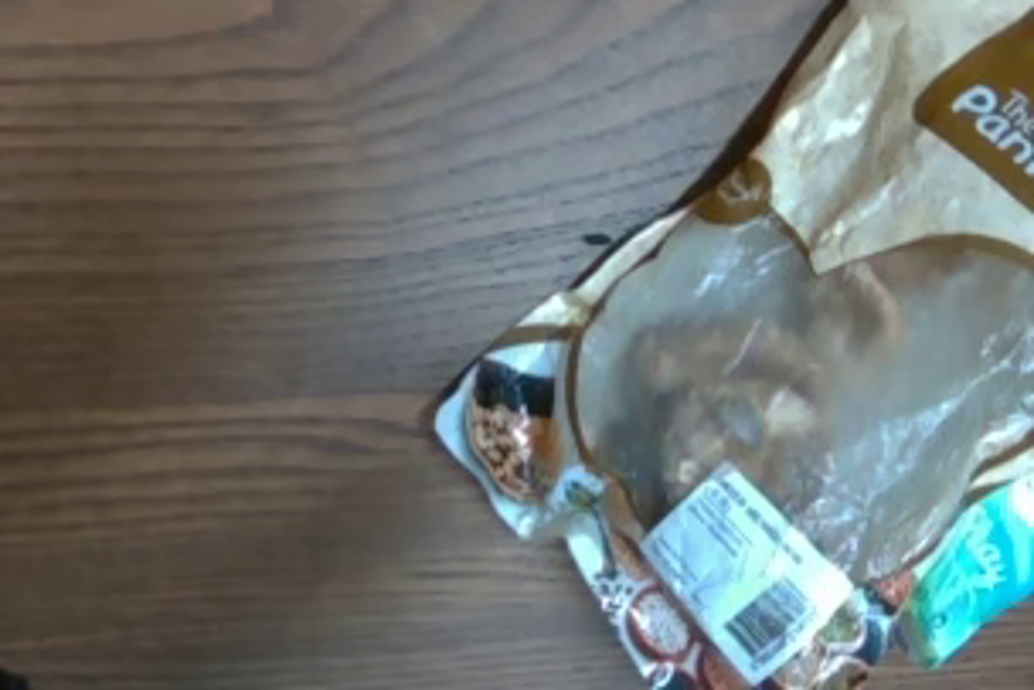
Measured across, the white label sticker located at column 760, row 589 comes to 48 mm.
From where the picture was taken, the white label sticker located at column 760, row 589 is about 291 mm away.
